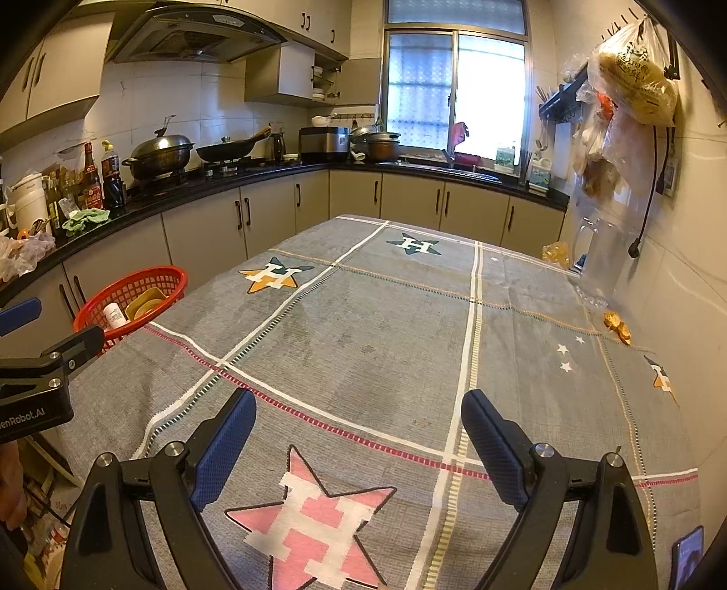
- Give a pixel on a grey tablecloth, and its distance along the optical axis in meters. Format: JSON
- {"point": [386, 318], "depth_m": 0.307}
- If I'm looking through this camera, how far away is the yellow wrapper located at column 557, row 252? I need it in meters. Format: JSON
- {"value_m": 0.790}
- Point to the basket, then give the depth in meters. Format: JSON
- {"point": [136, 286], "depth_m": 0.379}
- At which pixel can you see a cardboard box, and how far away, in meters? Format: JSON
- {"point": null, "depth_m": null}
